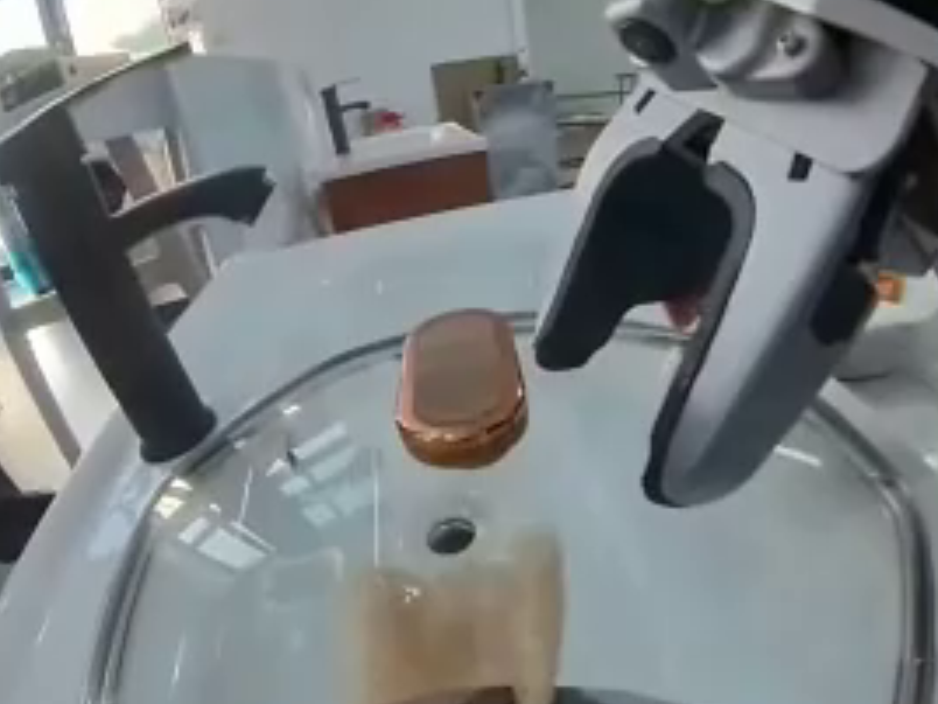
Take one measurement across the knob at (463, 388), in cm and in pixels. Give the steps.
Real span ≈ 3.6 cm
Endpoints: (397, 388), (526, 388)
Span in the image = 526 − 397 = 129 px
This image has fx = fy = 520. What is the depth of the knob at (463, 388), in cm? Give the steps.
Depth = focal length × real span / span in the image = 520 × 3.6 / 129 = 14.5 cm
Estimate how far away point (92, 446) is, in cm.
26.1
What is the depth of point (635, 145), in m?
0.16
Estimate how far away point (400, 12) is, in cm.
295.6
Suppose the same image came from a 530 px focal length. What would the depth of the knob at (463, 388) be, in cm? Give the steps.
Depth = focal length × real span / span in the image = 530 × 3.6 / 129 = 14.8 cm
